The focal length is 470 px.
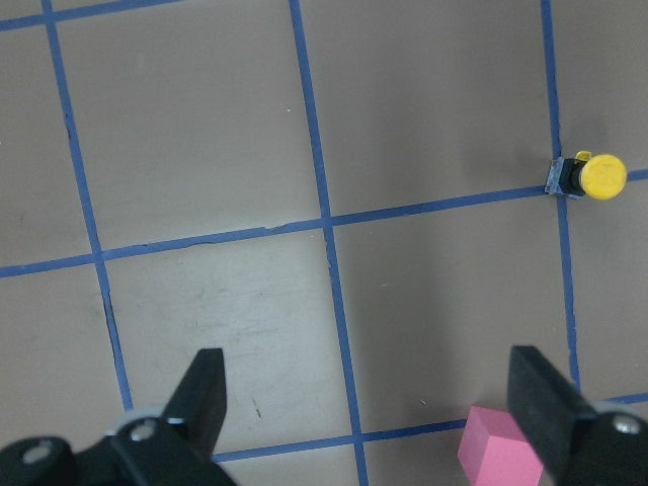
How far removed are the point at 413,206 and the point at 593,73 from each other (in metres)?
0.219

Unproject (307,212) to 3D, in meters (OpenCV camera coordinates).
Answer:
(-0.025, -0.030, 0.482)

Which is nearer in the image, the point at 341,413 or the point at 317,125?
the point at 317,125

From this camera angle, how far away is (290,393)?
1.665 ft

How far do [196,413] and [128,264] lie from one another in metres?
0.412

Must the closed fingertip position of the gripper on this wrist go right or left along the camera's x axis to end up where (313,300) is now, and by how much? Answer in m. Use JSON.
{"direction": "left", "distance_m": 0.031}

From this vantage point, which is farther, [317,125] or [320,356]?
[320,356]

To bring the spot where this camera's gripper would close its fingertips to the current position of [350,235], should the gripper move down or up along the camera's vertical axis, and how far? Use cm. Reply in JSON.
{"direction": "up", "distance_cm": 4.5}

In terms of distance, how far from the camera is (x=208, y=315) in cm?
49.5

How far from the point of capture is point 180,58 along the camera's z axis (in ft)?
1.513

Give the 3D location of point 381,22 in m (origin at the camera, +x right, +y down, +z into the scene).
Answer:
(0.047, -0.211, 0.458)

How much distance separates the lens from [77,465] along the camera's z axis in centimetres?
9.6

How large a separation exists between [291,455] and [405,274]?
9.22 inches

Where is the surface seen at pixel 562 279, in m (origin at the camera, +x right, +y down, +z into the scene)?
(0.240, 0.040, 0.493)

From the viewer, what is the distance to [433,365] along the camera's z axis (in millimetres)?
505

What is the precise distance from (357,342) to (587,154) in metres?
0.289

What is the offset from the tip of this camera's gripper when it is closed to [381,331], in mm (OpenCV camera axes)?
(40, 57, 340)

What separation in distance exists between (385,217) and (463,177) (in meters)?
0.088

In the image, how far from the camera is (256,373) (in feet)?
1.654

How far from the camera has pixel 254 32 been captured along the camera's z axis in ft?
1.504

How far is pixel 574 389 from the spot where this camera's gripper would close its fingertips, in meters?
0.064

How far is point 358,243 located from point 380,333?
0.099 m

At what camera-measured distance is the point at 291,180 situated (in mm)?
477

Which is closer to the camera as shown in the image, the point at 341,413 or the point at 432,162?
the point at 432,162

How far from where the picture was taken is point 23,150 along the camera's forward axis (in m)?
0.471
